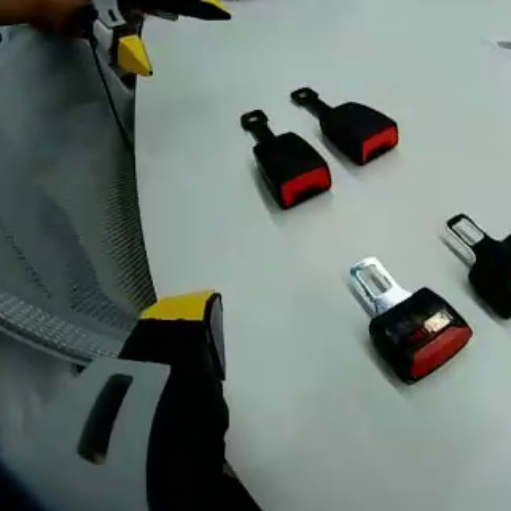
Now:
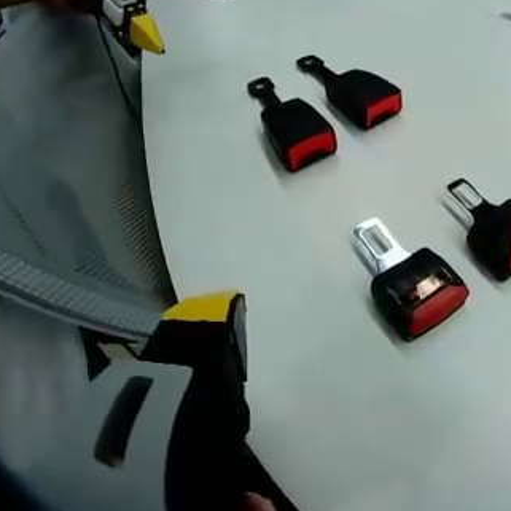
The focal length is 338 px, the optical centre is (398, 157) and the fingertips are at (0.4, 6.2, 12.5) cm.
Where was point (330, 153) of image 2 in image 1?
[324, 190]
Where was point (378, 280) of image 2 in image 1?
[376, 322]
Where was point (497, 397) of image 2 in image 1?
[506, 433]
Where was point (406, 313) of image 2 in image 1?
[407, 355]
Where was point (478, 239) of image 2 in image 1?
[480, 277]
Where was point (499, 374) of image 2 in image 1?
[506, 411]
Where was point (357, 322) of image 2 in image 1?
[355, 365]
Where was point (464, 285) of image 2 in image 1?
[466, 326]
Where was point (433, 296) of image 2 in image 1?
[435, 338]
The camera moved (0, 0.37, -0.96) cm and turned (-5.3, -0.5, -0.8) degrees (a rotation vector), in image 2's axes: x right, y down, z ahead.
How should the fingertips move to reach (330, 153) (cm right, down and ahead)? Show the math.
Match in image 1: (324, 190)
Lens distortion: small
Corrected for the turn = (324, 190) rotated by (5.3, 0.5, 0.8) degrees = (327, 158)
Parallax in y = 158 − 153 = 5 px, too small to triangulate
Depth ≈ 31.0 cm
Right of the camera ≈ -6.4 cm
Down from the camera ≈ -0.3 cm
From the fingertips = (right, down, depth) − fingertips = (-6.4, -0.3, 31.0) − (0.4, 6.2, 12.5) = (-6.8, -6.5, 18.5) cm
Between the fingers? no
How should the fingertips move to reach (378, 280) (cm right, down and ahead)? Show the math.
Match in image 1: (376, 322)
Lens distortion: too large to triangulate
Depth ≈ 20.9 cm
Right of the camera ≈ -1.3 cm
Down from the camera ≈ 8.1 cm
From the fingertips = (right, down, depth) − fingertips = (-1.3, 8.1, 20.9) − (0.4, 6.2, 12.5) = (-1.7, 1.9, 8.4) cm
Between the fingers? no
